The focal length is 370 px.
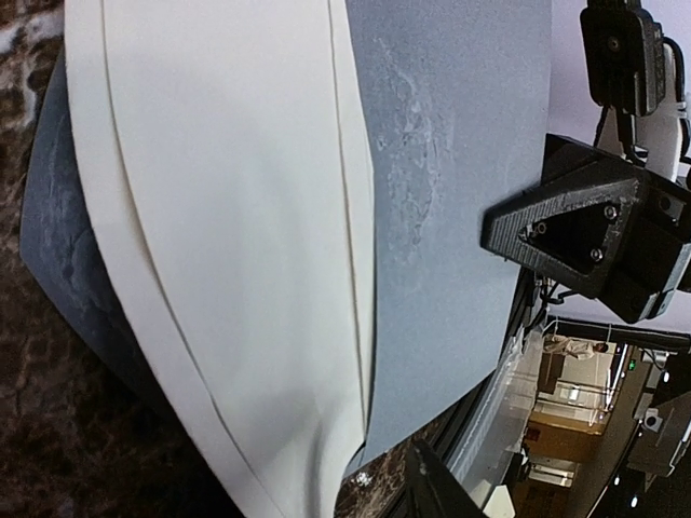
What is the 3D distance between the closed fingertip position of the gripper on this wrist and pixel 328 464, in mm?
19

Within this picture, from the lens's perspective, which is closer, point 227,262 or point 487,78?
point 227,262

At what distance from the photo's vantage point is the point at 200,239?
67 millimetres

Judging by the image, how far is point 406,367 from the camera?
0.14 metres

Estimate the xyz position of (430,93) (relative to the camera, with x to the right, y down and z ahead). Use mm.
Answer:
(30, -53, 106)

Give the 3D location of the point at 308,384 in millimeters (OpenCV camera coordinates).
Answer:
(-7, 33, 96)

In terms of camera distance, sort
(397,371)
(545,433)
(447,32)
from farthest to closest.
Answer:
(545,433)
(397,371)
(447,32)

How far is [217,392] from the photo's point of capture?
7.3cm

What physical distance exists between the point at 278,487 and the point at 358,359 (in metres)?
0.05

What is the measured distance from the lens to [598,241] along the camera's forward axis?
0.14m

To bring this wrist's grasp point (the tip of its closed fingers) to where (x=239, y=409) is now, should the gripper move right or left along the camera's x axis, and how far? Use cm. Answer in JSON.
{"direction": "left", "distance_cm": 2.5}

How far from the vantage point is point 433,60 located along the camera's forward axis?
103 millimetres

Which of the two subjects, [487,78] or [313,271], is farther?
[487,78]

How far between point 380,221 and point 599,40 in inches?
5.56

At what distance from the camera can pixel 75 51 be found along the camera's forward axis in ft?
0.14

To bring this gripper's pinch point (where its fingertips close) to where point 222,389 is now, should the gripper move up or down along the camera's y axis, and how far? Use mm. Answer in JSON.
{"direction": "up", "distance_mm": 26}

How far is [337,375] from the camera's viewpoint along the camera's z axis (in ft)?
0.34

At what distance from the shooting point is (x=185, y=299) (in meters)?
0.07

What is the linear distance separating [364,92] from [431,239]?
0.176ft

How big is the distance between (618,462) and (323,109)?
18.916 feet

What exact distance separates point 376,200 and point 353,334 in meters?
0.04

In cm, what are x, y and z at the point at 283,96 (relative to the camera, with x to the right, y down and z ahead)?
(-1.2, -3.6, 7.6)

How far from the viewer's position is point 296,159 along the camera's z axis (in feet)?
0.27

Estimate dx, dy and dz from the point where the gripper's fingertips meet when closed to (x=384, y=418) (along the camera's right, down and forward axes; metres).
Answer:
(0.016, 0.007, 0.042)

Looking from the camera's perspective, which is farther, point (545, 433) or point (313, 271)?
point (545, 433)

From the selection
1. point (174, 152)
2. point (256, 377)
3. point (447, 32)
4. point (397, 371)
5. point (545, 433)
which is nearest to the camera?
point (174, 152)

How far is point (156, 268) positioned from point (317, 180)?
0.04 meters
